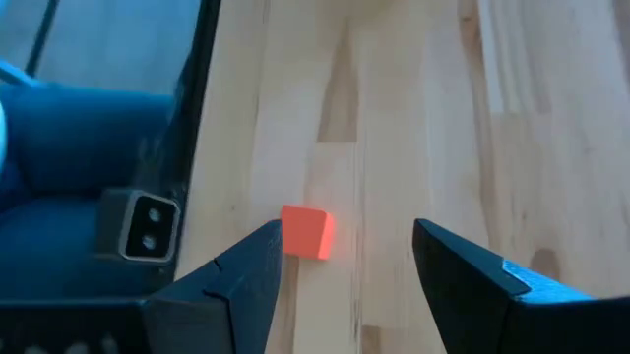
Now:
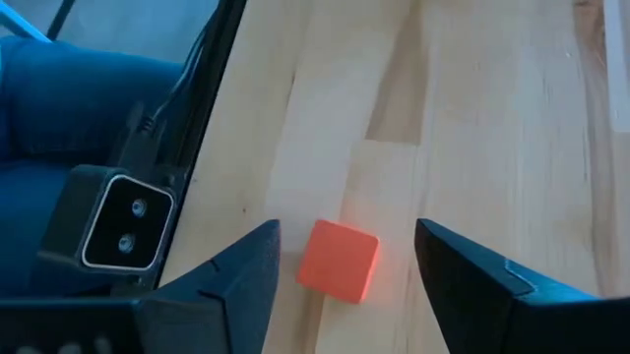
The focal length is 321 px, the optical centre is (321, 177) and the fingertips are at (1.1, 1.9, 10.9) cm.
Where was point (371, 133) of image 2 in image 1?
[321, 136]
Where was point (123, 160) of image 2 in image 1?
[139, 182]
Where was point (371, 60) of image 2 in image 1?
[315, 79]
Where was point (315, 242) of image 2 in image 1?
[284, 220]
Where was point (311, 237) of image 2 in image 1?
[282, 218]
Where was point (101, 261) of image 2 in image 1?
[136, 254]
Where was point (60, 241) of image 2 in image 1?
[105, 244]
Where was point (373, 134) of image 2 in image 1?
[322, 137]
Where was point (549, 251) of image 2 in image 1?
[452, 206]
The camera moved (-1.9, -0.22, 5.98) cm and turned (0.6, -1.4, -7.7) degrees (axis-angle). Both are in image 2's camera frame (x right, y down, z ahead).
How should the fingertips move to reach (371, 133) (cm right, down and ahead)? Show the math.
Same point in image 1: (321, 136)
Lens distortion: small
Without the rotation = (321, 136) rotated by (-0.6, 1.4, 7.7) degrees = (334, 140)
Disparity in x = 334 − 371 = -37 px
Pixels from centre = 334 − 321 = 13 px
Depth = (focal length × move right − pixels from centre × move ahead) / disparity = (321 × (-1.9) − 13 × 5.98) / (-37) = (-609.9 − 77.74) / (-37) = -687.64 / (-37) = 18.6 cm
Right of the camera = (x − centre x) × depth / focal length = (371 − 321) × 18.6 / 321 = 2.9 cm
Down from the camera = (y − centre y) × depth / focal length = (133 − 177) × 18.6 / 321 = -2.5 cm
From the fingertips = (right, down, depth) − fingertips = (2.9, -2.5, 18.6) − (1.1, 1.9, 10.9) = (1.8, -4.4, 7.7) cm
Is that point where the fingertips would close? no
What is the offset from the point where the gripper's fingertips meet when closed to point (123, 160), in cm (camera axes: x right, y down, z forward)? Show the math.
Same point in image 1: (139, 182)
Lens distortion: small
Without the rotation = (139, 182) rotated by (-0.6, 1.4, 7.7) degrees = (150, 162)
Disparity in x = 150 − 123 = 27 px
Pixels from centre = 150 − 321 = -171 px
Depth = (focal length × move right − pixels from centre × move ahead) / disparity = (321 × (-1.9) − (-171) × 5.98) / 27 = (-609.9 − (-1022.58)) / 27 = 412.68 / 27 = 15.3 cm
Right of the camera = (x − centre x) × depth / focal length = (123 − 321) × 15.3 / 321 = -9.4 cm
Down from the camera = (y − centre y) × depth / focal length = (160 − 177) × 15.3 / 321 = -0.8 cm
From the fingertips = (right, down, depth) − fingertips = (-9.4, -0.8, 15.3) − (1.1, 1.9, 10.9) = (-10.5, -2.7, 4.4) cm
Is that point where the fingertips would close? no
